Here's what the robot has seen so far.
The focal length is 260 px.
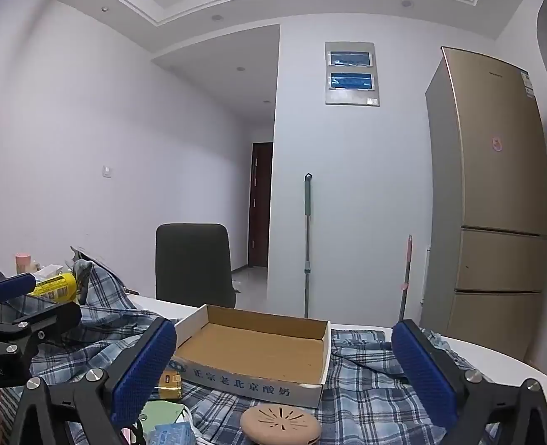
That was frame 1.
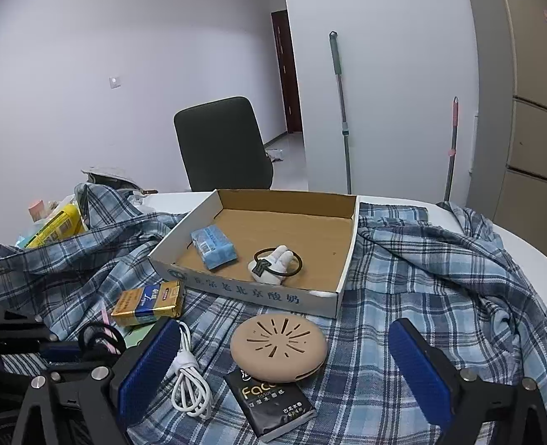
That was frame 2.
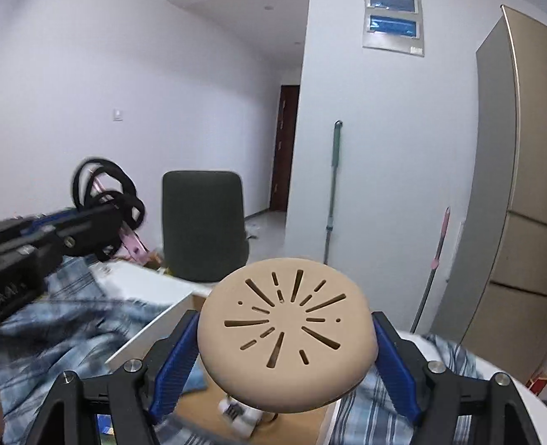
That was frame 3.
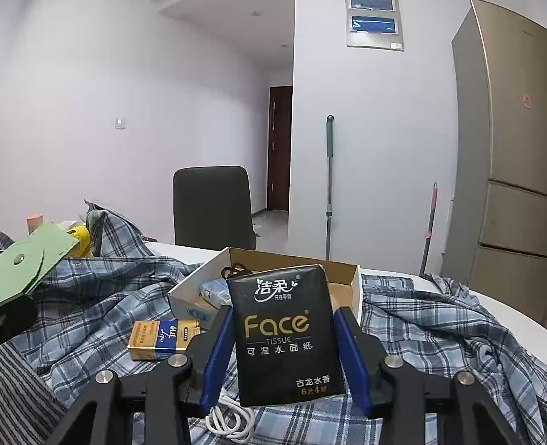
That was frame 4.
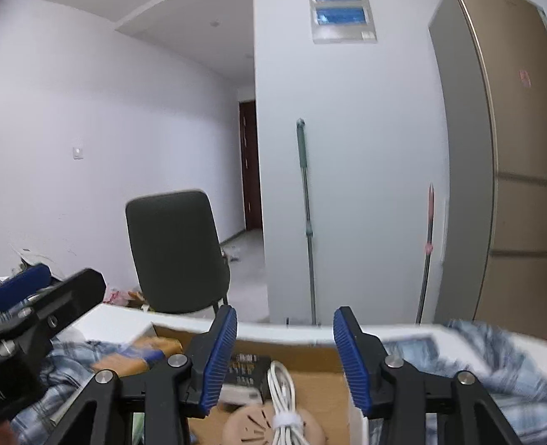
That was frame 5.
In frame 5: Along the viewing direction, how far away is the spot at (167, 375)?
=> Approximately 0.2 feet.
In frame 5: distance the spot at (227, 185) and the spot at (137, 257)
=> It comes to 9.4 feet.
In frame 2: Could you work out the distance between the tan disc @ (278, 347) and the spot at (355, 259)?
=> About 0.5 feet.
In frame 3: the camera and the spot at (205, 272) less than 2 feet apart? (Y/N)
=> N
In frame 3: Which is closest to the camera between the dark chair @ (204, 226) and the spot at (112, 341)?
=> The spot at (112, 341) sits closer.
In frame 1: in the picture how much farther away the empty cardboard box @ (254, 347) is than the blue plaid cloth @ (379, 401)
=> It's 0.5 feet farther away.
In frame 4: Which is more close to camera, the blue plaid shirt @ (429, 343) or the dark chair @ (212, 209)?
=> The blue plaid shirt is closest.
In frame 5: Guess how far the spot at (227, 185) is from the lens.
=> 12.3 feet, roughly.
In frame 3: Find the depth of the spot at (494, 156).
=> Somewhere near 2.4 feet.
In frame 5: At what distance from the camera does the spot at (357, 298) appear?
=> 4.2 feet from the camera.
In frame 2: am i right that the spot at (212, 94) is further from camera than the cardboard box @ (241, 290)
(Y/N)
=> Y
